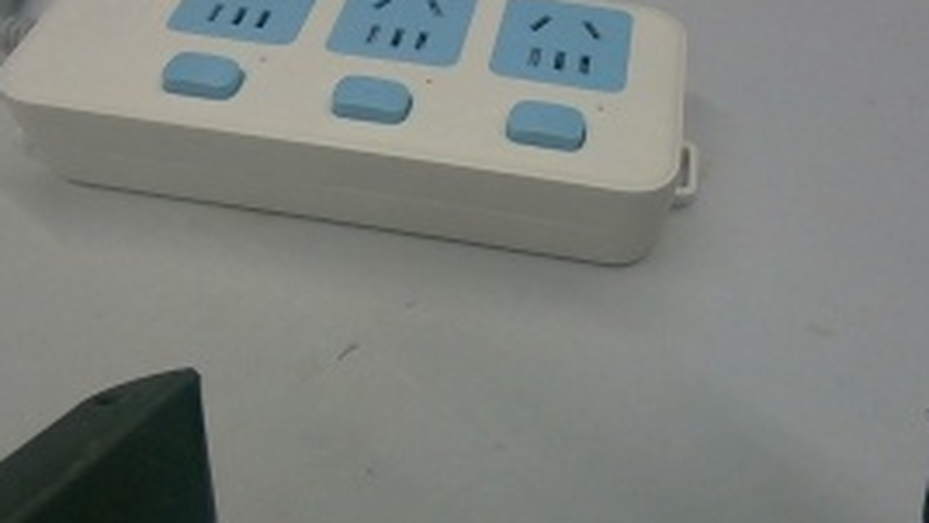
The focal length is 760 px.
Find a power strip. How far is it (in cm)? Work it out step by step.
Position in the image: (417, 105)
Edges: (16, 50), (689, 144)
Apparent size = √((689 − 16)² + (144 − 50)²) = 680 px
Physical size ≈ 16.7 cm
Distance from the camera = focal length × physical size ÷ apparent size = 760 × 16.7 ÷ 680 = 18.7 cm
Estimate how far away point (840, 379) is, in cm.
17.8
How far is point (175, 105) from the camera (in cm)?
17.8
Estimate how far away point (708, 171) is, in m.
0.21
